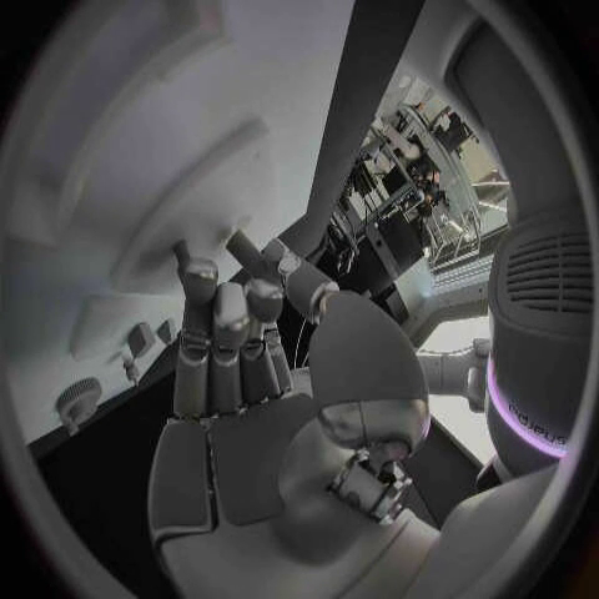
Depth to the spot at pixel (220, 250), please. About 13.4 cm
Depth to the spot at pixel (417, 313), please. About 314.1 cm
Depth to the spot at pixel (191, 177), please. About 6.2 cm
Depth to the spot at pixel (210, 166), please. About 6.5 cm
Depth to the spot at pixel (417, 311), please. About 322.3 cm
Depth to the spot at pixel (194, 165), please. About 5.8 cm
